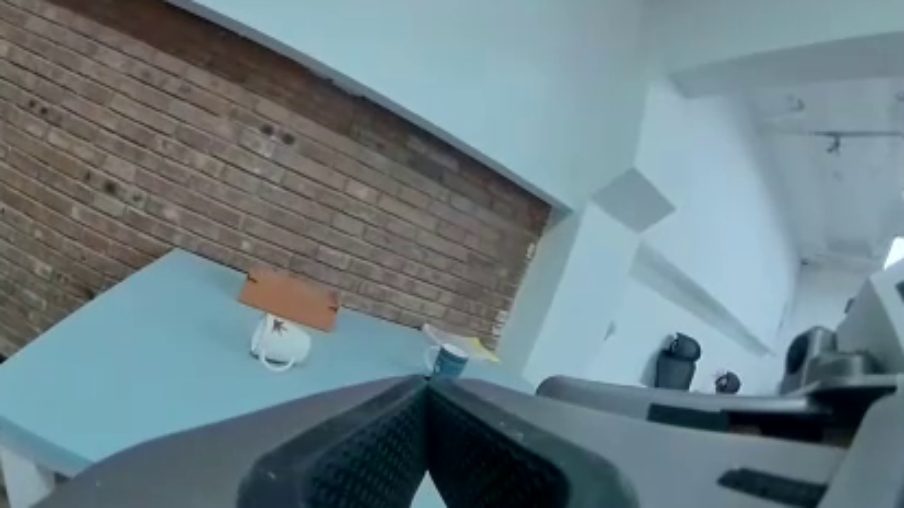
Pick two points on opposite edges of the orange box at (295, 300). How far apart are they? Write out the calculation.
True span: about 23.6 cm
Edge pixels: (245, 283), (336, 314)
Span in the image = sqrt((336 - 245)^2 + (314 - 283)^2) = 96 px
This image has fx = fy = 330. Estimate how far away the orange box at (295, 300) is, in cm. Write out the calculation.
Distance from the camera = focal length * true span / span in the image = 330 * 23.6 / 96 = 81.1 cm
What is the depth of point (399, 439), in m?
0.093
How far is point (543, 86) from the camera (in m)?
1.126
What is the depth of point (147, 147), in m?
0.808
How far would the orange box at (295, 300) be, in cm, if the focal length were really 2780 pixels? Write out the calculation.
Distance from the camera = focal length * true span / span in the image = 2780 * 23.6 / 96 = 683.4 cm
